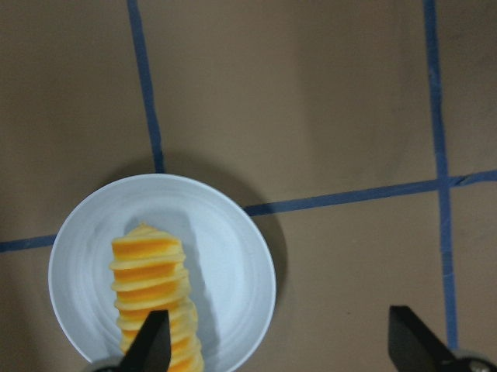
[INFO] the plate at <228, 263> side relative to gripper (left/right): Left.
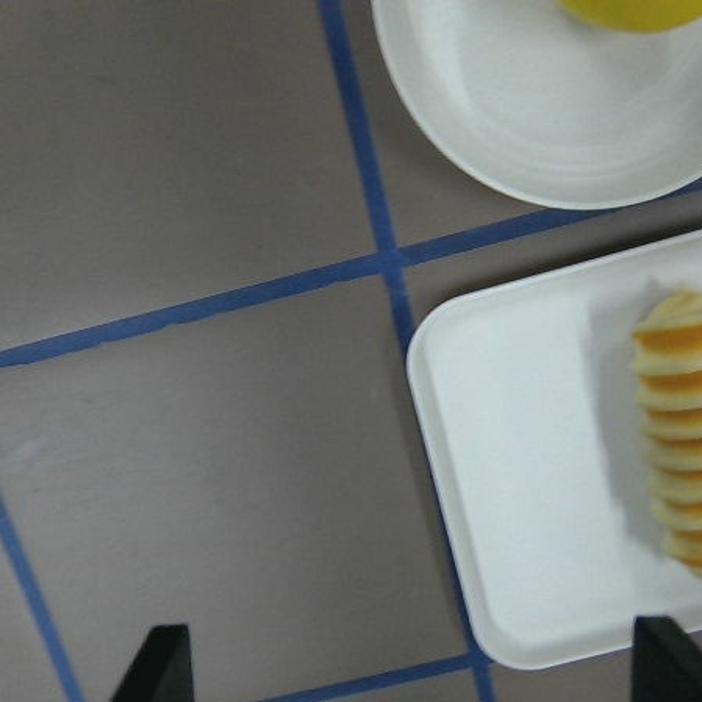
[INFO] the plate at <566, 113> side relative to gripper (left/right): Right.
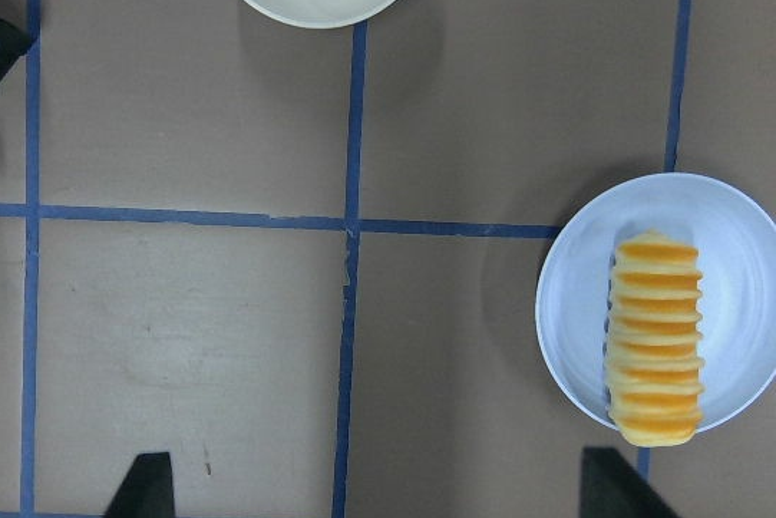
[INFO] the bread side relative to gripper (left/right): Right.
